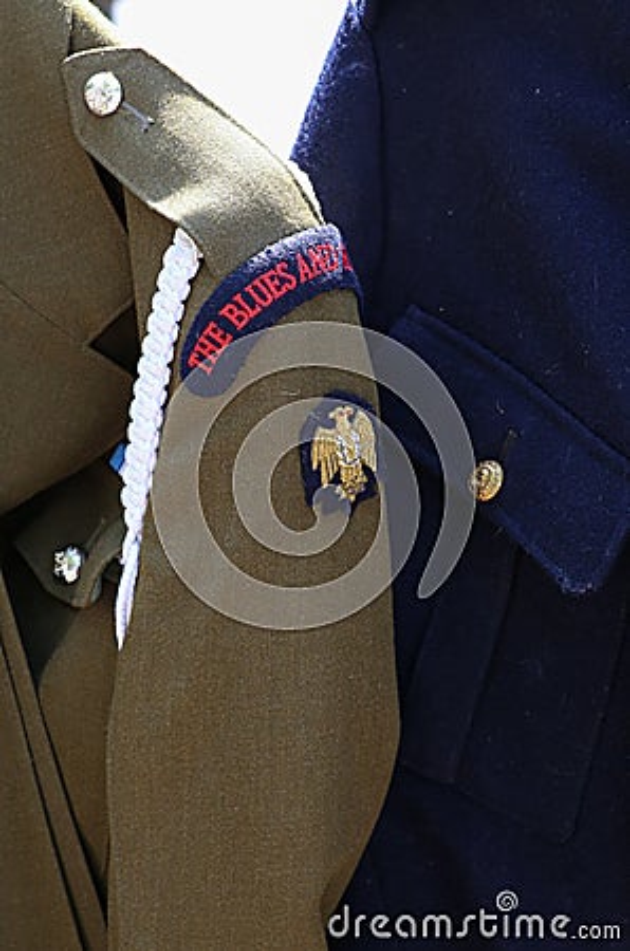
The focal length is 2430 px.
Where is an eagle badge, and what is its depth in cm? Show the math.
Location: (345, 451)
Opposite edges: (343, 497), (345, 404)
Size in the image = √((345 − 343)² + (497 − 404)²) = 93 px
Actual size ≈ 4.6 cm
Distance from the camera = focal length × actual size ÷ size in the image = 2430 × 4.6 ÷ 93 = 120.2 cm
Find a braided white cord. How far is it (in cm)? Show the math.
Location: (151, 406)
Opposite edges: (117, 639), (180, 229)
Size in the image = √((180 − 117)² + (639 − 229)²) = 415 px
Actual size ≈ 20.7 cm
Distance from the camera = focal length × actual size ÷ size in the image = 2430 × 20.7 ÷ 415 = 121.2 cm
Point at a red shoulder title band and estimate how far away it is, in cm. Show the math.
Location: (263, 301)
Opposite edges: (182, 370), (339, 233)
Size in the image = √((339 − 182)² + (370 − 233)²) = 208 px
Actual size ≈ 10.1 cm
Distance from the camera = focal length × actual size ÷ size in the image = 2430 × 10.1 ÷ 208 = 118.0 cm
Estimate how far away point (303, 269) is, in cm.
118.4
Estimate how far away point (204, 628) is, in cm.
119.0
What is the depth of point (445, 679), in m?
1.303
